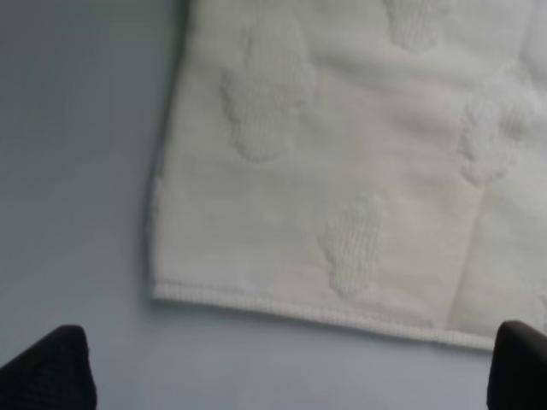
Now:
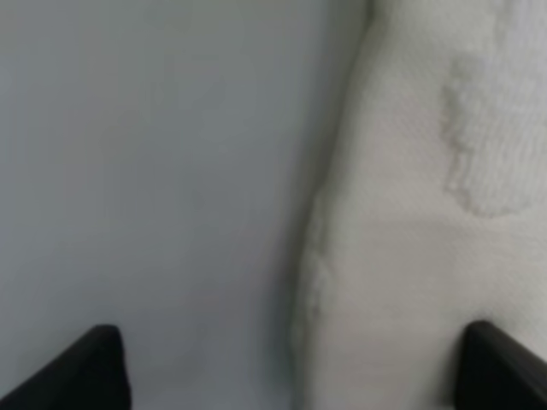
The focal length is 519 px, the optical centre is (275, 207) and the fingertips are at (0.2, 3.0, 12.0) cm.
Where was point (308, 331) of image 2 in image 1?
[153, 223]
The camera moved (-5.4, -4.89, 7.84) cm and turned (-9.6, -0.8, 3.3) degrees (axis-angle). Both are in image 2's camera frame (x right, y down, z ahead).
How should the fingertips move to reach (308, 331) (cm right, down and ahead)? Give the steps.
In image 1: (153, 223)
Lens distortion: small
Corrected for the turn = (153, 223) rotated by (9.6, 0.8, -3.3) degrees = (158, 143)
Parallax in y = 143 - 331 = -188 px
Pixels from centre = 143 - 207 = -64 px
Depth = (focal length * move down - pixels from centre * move ahead) / parallax = (519 * (-4.89) - (-64) * 7.84) / (-188) = (-2537.91 - (-501.76)) / (-188) = -2036.15 / (-188) = 10.8 cm
Right of the camera = (x - centre x) * depth / focal length = (308 - 275) * 10.8 / 519 = 0.7 cm
Down from the camera = (y - centre y) * depth / focal length = (331 - 207) * 10.8 / 519 = 2.6 cm
From the fingertips = (right, down, depth) - fingertips = (0.7, 2.6, 10.8) - (0.2, 3.0, 12.0) = (0.5, -0.4, -1.2) cm
Between the fingers? yes
